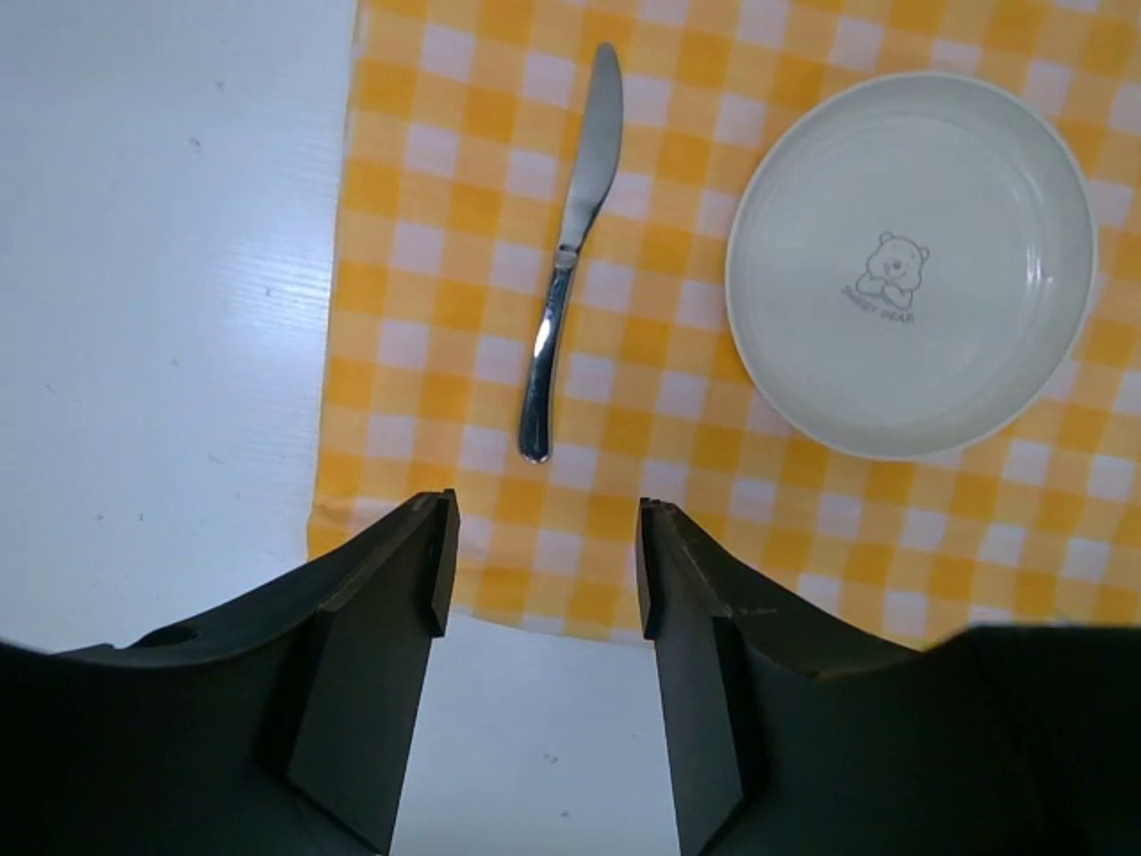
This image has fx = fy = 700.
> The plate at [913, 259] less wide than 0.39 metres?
yes
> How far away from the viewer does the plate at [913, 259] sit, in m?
around 0.380 metres
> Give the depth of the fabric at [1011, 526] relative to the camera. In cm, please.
around 40.8 centimetres
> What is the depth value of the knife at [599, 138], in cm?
around 36.4 centimetres
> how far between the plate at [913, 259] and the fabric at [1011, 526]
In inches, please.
around 6.6 inches
